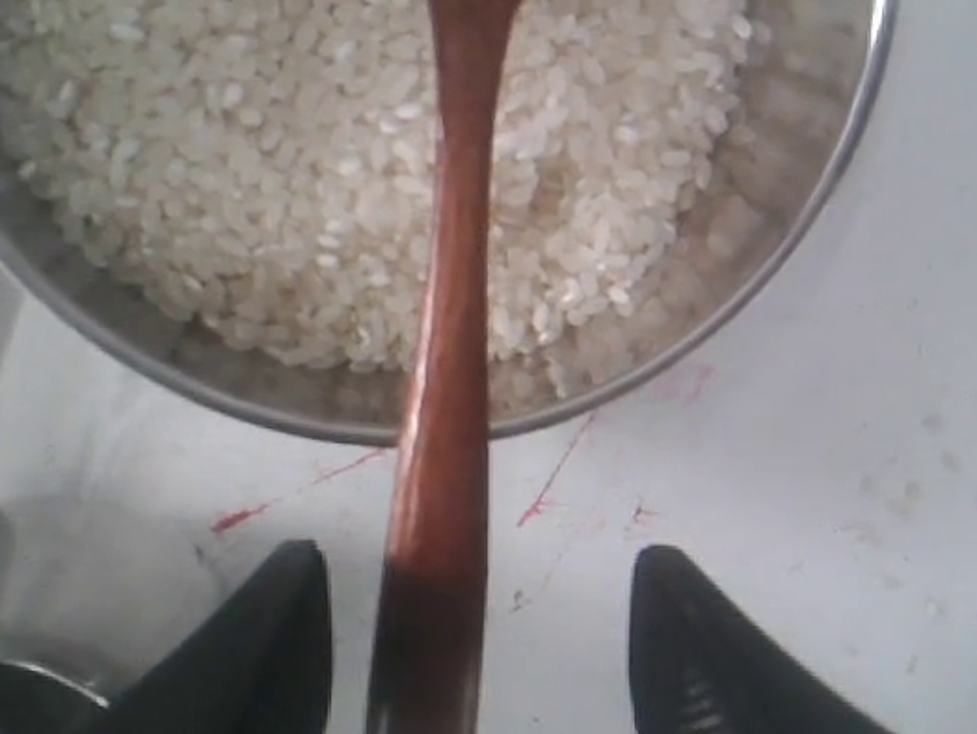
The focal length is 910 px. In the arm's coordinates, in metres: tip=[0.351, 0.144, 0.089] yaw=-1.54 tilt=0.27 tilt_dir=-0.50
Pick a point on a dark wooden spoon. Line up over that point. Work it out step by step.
Dark wooden spoon: at (423, 693)
Spot straight below the gripper: (477, 649)
Offset right in the image: about -0.007 m
Offset up in the image: about -0.005 m
Image right, in the arm's axes = (cos(yaw), sin(yaw)) = (cos(-1.54), sin(-1.54)) = (0.031, -1.000)
Image up, in the arm's axes = (-sin(yaw), cos(yaw)) = (1.000, 0.031)
Move = offset right * image right + offset up * image up = -0.007 * (0.031, -1.000) + (-0.005) * (1.000, 0.031) = (-0.005, 0.007) m
New position = tip + move = (0.351, 0.144) + (-0.005, 0.007) = (0.346, 0.151) m
Length of the move = sqrt((-0.005)^2 + 0.007^2) = 0.009 m
Lined up before moving (within 0.02 m)? 0.009 < 0.02, so yes
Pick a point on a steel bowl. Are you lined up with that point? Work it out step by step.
Steel bowl: at (808, 82)
Spot straight below the gripper: (477, 649)
Offset right in the image: about 0.054 m
Offset up in the image: about 0.079 m
Image right, in the arm's axes = (cos(yaw), sin(yaw)) = (cos(-1.54), sin(-1.54)) = (0.031, -1.000)
Image up, in the arm's axes = (-sin(yaw), cos(yaw)) = (1.000, 0.031)
Move = offset right * image right + offset up * image up = 0.054 * (0.031, -1.000) + 0.079 * (1.000, 0.031) = (0.081, -0.052) m
New position = tip + move = (0.351, 0.144) + (0.081, -0.052) = (0.432, 0.092) m
Length of the move = sqrt(0.081^2 + (-0.052)^2) = 0.096 m
Lined up (within 0.02 m)? 0.096 >= 0.02, so no
